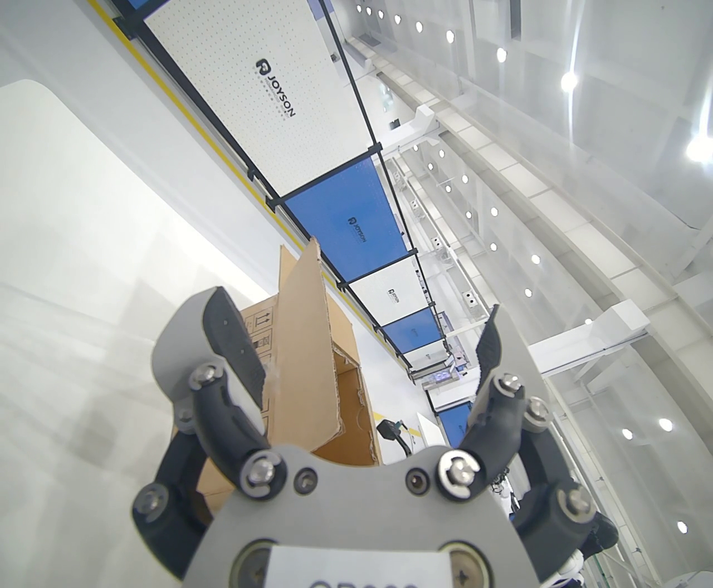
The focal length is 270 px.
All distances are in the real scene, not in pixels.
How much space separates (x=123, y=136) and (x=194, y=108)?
0.947 meters

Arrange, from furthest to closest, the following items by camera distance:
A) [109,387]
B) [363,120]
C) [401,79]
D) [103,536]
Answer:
[401,79], [363,120], [109,387], [103,536]

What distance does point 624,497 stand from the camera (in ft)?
20.397

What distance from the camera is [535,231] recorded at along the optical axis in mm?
8202

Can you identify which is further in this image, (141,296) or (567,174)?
(567,174)

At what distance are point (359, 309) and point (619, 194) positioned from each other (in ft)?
23.603

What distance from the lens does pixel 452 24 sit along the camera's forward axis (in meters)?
7.958

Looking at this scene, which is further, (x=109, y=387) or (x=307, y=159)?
(x=307, y=159)

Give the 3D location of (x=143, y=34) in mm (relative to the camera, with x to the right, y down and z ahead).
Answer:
(-1357, -1598, 1456)

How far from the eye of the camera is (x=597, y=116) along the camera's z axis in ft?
19.038

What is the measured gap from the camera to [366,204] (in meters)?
2.752

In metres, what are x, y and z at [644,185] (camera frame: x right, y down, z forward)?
(6.403, -2.489, 5.512)

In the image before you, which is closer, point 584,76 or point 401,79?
point 584,76

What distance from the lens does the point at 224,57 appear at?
1663 millimetres

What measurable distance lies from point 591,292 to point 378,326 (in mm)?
6507

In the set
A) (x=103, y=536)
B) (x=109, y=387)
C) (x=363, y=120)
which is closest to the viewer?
(x=103, y=536)

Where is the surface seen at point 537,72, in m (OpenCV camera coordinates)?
(4.637, -5.941, 6.623)

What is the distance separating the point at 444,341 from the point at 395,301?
84.01 inches

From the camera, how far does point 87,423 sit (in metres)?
0.243

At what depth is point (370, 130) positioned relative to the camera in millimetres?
2245

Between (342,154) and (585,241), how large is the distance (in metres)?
7.501

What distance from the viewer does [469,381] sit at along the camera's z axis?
7.054m

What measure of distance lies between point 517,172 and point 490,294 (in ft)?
13.037
